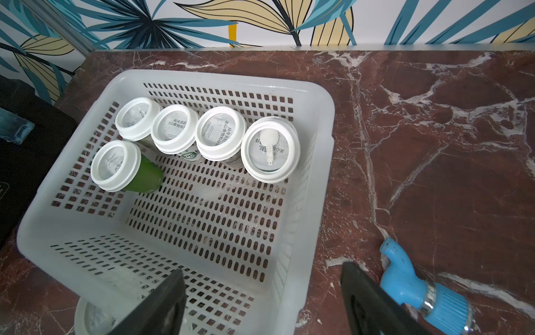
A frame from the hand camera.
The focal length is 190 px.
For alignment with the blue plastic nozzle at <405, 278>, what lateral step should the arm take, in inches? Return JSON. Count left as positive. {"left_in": -5.9}
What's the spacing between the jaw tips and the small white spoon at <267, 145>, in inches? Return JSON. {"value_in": 6.0}
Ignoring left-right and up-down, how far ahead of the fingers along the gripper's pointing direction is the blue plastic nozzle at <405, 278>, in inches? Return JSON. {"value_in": 2.7}
